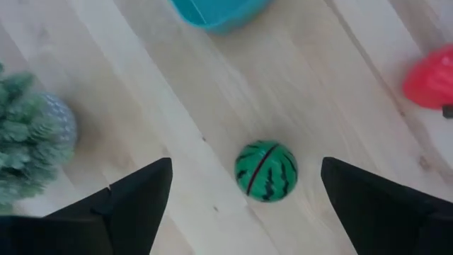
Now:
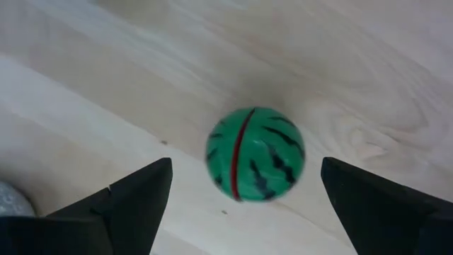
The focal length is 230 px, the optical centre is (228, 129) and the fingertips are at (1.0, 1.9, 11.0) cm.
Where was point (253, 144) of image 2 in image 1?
[272, 162]
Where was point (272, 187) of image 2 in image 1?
[274, 189]
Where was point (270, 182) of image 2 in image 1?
[274, 186]
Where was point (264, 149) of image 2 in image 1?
[278, 166]
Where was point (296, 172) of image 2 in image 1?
[289, 188]
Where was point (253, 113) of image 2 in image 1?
[278, 145]
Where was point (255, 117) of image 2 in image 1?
[279, 147]
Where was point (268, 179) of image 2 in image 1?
[274, 183]
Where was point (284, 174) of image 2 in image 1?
[284, 185]
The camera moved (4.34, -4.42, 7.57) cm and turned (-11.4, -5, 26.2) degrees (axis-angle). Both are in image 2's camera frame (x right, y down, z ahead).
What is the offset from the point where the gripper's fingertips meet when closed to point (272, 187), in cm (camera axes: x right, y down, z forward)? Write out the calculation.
Same point in image 1: (274, 189)
Lens distortion: small
Without the rotation = (274, 189) rotated by (11.4, 5, -26.2) degrees = (305, 114)
Disparity in y = 114 − 187 = -73 px
Pixels from centre = 114 − 129 = -15 px
Depth = (focal length × move down − pixels from centre × move ahead) ÷ disparity = (230 × (-4.42) − (-15) × 7.57) ÷ (-73) = (-1016.6 − (-113.55)) ÷ (-73) = -903.05 ÷ (-73) = 12.4 cm
Right of the camera = (x − centre x) × depth ÷ focal length = (272 − 228) × 12.4 ÷ 230 = 2.4 cm
Down from the camera = (y − centre y) × depth ÷ focal length = (187 − 129) × 12.4 ÷ 230 = 3.1 cm
Offset = (right, down, depth) − fingertips = (2.4, 3.1, 12.4) − (1.0, 1.9, 11.0) = (1.4, 1.2, 1.4) cm
Would closing now pinch that exact spot? maybe
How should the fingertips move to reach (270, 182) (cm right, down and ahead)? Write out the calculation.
Same point in image 1: (274, 186)
Lens distortion: small
Without the rotation = (274, 186) rotated by (11.4, 5, -26.2) degrees = (304, 111)
Disparity in y = 111 − 182 = -71 px
Pixels from centre = 111 − 129 = -18 px
Depth = (focal length × move down − pixels from centre × move ahead) ÷ disparity = (230 × (-4.42) − (-18) × 7.57) ÷ (-71) = (-1016.6 − (-136.26)) ÷ (-71) = -880.34 ÷ (-71) = 12.4 cm
Right of the camera = (x − centre x) × depth ÷ focal length = (270 − 228) × 12.4 ÷ 230 = 2.3 cm
Down from the camera = (y − centre y) × depth ÷ focal length = (182 − 129) × 12.4 ÷ 230 = 2.9 cm
Offset = (right, down, depth) − fingertips = (2.3, 2.9, 12.4) − (1.0, 1.9, 11.0) = (1.3, 1.0, 1.4) cm
Would closing now pinch that exact spot? maybe
